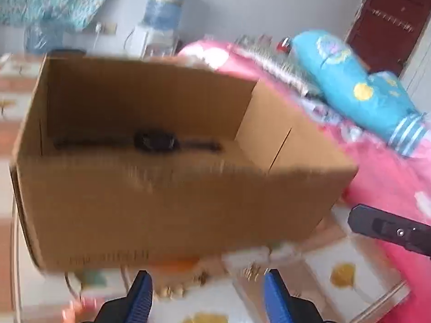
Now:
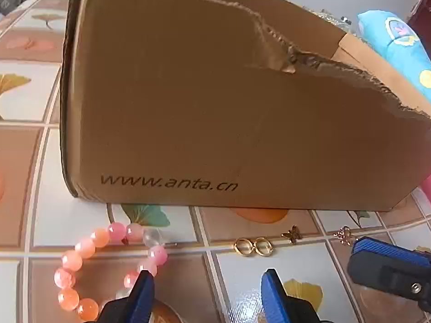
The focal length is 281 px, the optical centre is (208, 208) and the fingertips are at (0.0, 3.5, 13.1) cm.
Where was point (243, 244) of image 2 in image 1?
[161, 290]
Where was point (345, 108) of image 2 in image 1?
[209, 194]
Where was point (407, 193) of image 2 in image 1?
[320, 218]
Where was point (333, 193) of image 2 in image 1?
[235, 240]
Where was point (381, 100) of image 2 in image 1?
[243, 177]
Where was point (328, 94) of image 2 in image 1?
[190, 192]
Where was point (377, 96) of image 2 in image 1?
[238, 176]
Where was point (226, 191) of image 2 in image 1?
[142, 257]
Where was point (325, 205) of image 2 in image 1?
[234, 247]
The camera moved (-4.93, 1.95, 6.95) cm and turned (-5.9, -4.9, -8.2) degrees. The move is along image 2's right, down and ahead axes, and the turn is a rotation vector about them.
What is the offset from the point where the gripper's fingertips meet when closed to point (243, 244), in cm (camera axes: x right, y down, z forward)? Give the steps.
In image 1: (161, 290)
Lens distortion: small
Without the rotation = (161, 290) rotated by (5.9, 4.9, 8.2) degrees = (177, 253)
Shift in x = 177 − 243 = -66 px
Pixels from centre = 177 − 208 = -31 px
Depth = (focal length × move right − pixels from centre × move ahead) ÷ shift = (281 × (-4.93) − (-31) × 6.95) ÷ (-66) = (-1385.33 − (-215.45)) ÷ (-66) = -1169.88 ÷ (-66) = 17.7 cm
Right of the camera = (x − centre x) × depth ÷ focal length = (243 − 208) × 17.7 ÷ 281 = 2.2 cm
Down from the camera = (y − centre y) × depth ÷ focal length = (244 − 208) × 17.7 ÷ 281 = 2.3 cm
Offset = (right, down, depth) − fingertips = (2.2, 2.3, 17.7) − (0.0, 3.5, 13.1) = (2.2, -1.2, 4.6) cm
Between the fingers? no
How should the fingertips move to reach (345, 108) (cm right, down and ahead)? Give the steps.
In image 1: (209, 194)
Lens distortion: too large to triangulate
Depth ≈ 12.3 cm
Right of the camera ≈ 6.9 cm
Down from the camera ≈ -5.0 cm
Offset = (right, down, depth) − fingertips = (6.9, -5.0, 12.3) − (0.0, 3.5, 13.1) = (6.9, -8.5, -0.8) cm
Between the fingers? no
